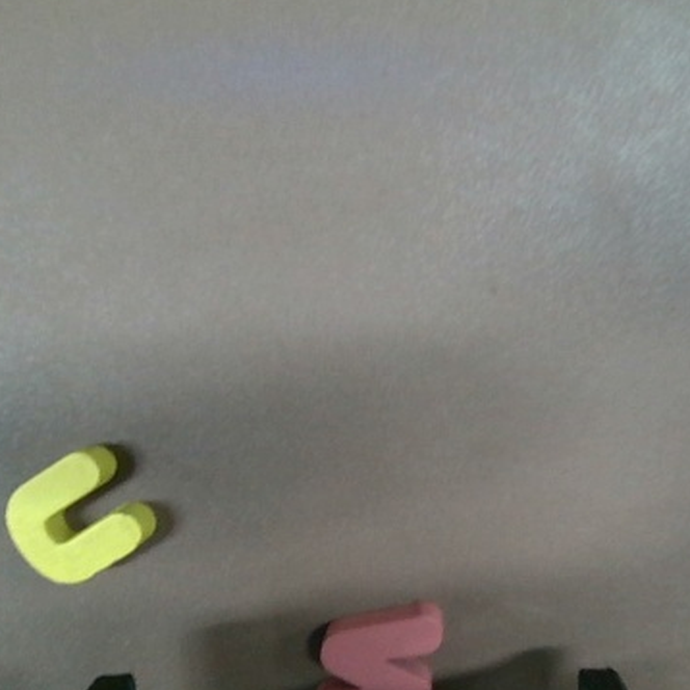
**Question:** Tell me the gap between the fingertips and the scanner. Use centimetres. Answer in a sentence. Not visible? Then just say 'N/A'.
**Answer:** N/A

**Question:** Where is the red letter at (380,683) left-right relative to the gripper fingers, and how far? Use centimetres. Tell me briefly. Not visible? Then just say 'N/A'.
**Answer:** Around 0.5 cm right.

